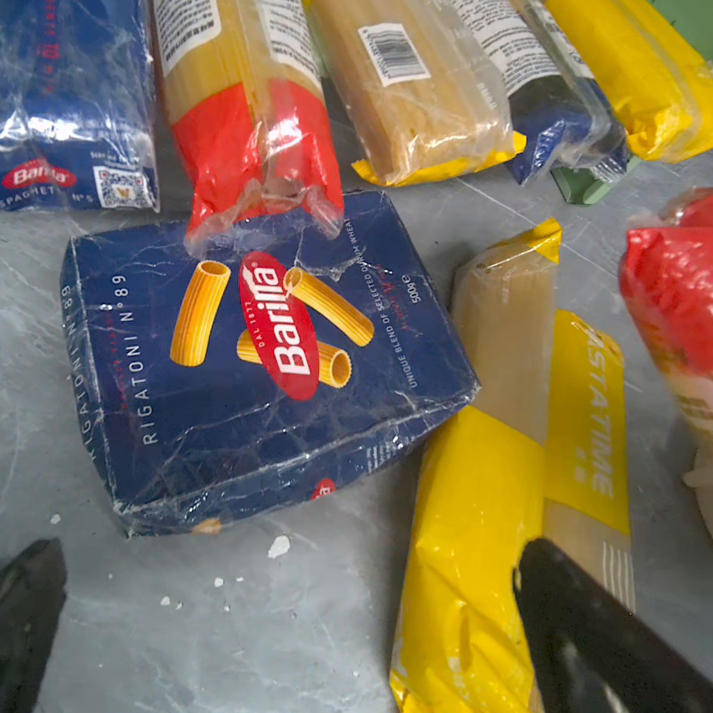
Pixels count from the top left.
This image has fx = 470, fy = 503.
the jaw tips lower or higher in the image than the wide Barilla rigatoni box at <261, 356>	lower
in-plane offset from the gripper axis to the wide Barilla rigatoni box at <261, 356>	0.6 in to the left, then 1.8 in down
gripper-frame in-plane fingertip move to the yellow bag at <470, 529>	3.7 in to the right, then 4.7 in down
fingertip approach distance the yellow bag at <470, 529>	4.1 in
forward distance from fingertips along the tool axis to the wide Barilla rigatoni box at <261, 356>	5.6 in
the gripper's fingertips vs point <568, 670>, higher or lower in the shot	higher
